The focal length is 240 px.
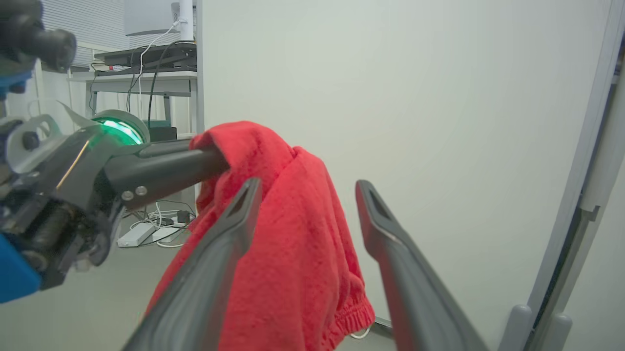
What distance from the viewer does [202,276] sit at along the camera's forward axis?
6.1cm

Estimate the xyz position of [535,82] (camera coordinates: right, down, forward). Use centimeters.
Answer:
(44.3, -18.1, 44.8)

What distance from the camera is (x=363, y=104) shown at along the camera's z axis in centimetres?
59.0

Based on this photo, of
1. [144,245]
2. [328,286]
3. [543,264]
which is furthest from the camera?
[144,245]

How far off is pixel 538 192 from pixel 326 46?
579 mm

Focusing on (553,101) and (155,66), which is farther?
(155,66)

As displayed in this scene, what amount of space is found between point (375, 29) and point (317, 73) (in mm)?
168

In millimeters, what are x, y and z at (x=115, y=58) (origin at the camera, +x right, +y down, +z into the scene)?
(-902, -537, 1072)

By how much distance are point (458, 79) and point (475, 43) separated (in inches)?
2.97

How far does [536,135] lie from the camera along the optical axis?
0.46 m

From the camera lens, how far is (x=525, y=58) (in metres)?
0.45

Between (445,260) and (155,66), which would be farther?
(155,66)

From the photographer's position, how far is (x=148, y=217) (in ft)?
4.32

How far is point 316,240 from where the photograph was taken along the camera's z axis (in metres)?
0.12

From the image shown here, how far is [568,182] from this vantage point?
0.46 meters

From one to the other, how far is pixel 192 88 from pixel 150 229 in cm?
75.2

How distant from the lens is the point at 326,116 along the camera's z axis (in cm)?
63.2

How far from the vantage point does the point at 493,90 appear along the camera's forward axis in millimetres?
479

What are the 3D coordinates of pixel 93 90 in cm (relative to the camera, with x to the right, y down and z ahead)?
(-114.0, -43.8, 121.4)

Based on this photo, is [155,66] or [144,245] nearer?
[155,66]

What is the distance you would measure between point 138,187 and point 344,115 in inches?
21.87

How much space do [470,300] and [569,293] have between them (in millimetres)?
201

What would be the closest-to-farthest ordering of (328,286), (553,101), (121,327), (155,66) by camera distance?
1. (328,286)
2. (553,101)
3. (121,327)
4. (155,66)
